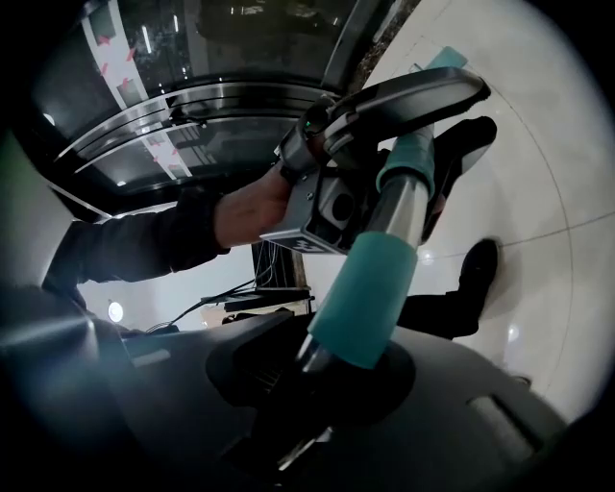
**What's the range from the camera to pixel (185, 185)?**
~1.19 meters.

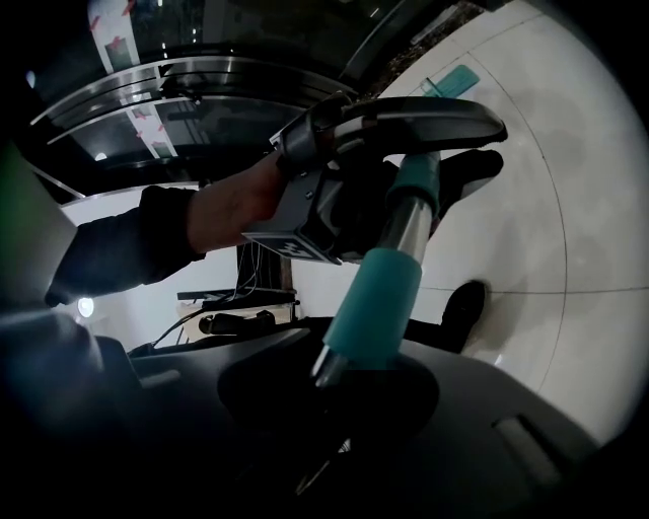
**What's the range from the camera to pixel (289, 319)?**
~2.05 meters.

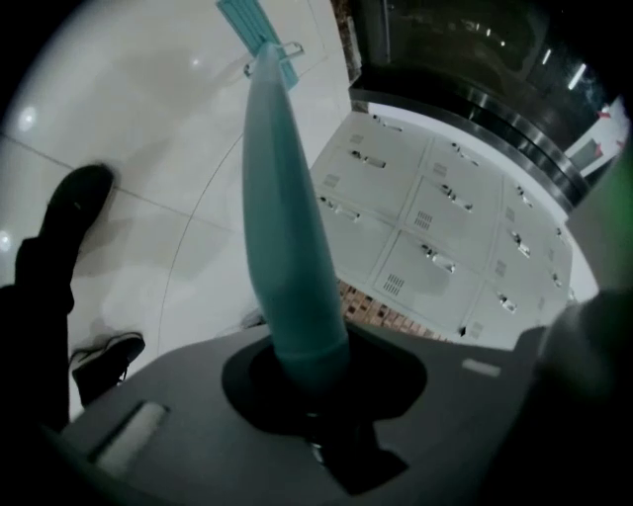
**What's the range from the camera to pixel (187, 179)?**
~0.27 meters.

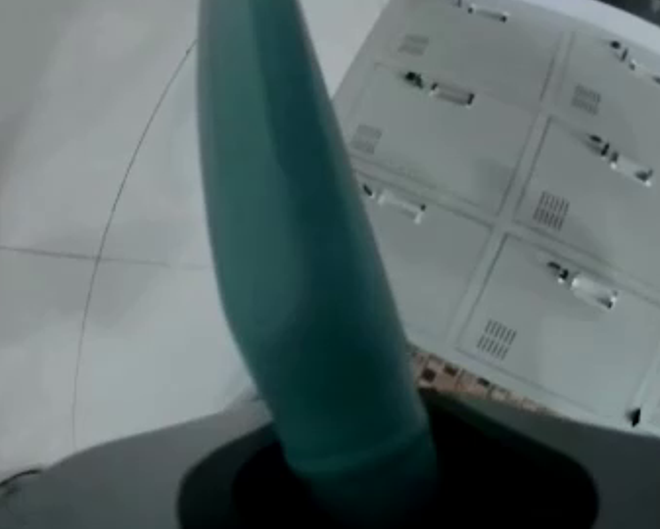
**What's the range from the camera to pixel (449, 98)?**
~0.54 meters.

